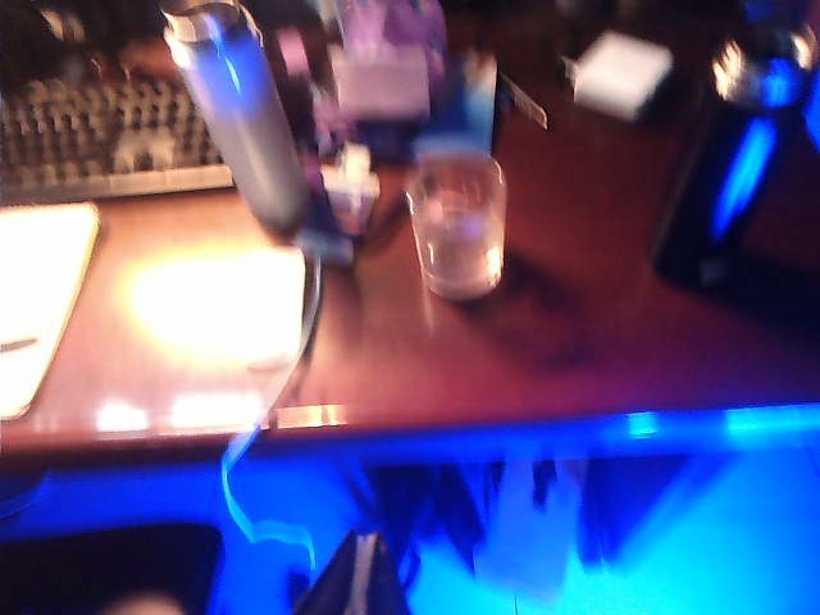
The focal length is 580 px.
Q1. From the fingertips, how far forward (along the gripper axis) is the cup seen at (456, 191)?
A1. 422 mm

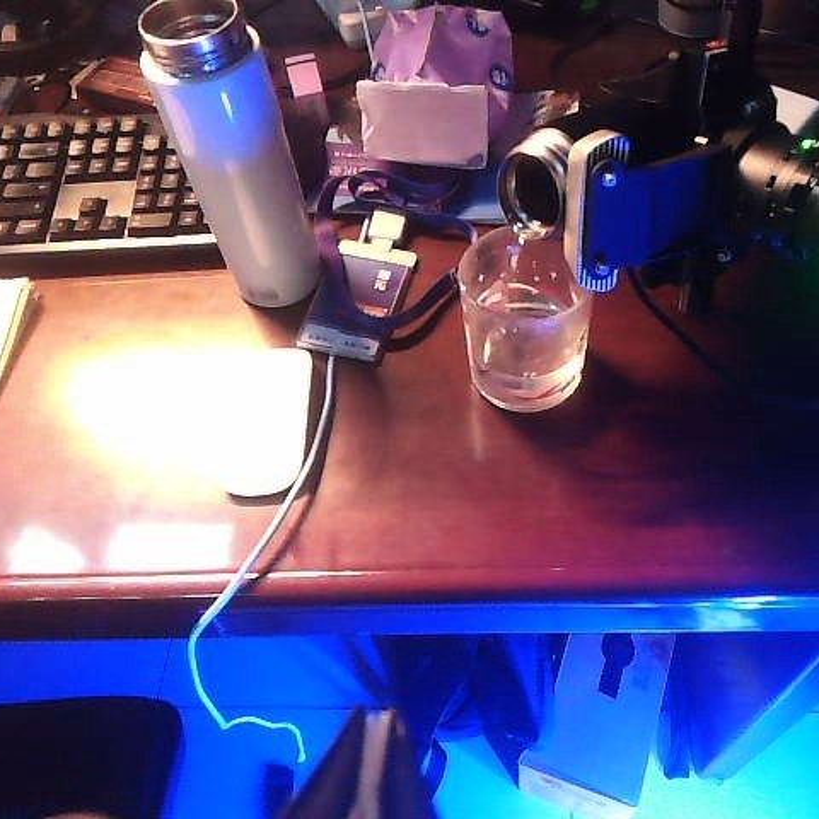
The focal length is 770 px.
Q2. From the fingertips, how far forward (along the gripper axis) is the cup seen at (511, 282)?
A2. 402 mm

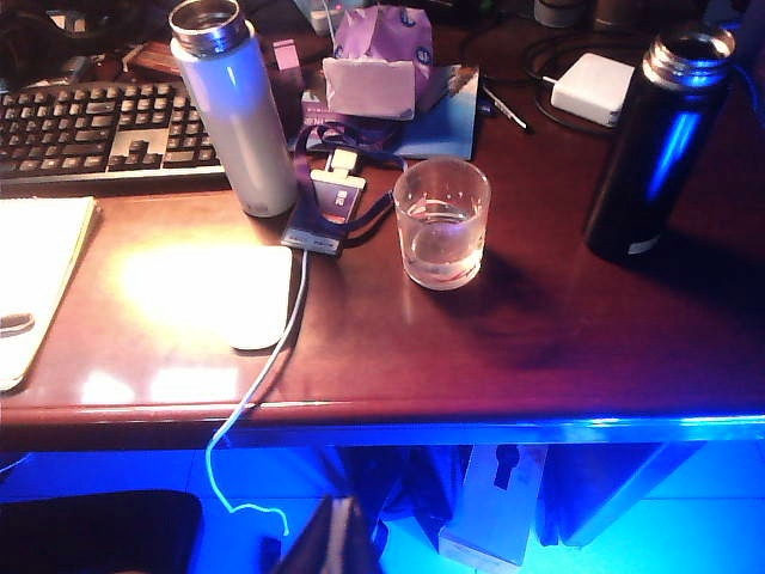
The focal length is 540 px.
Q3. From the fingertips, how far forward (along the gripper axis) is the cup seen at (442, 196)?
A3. 403 mm

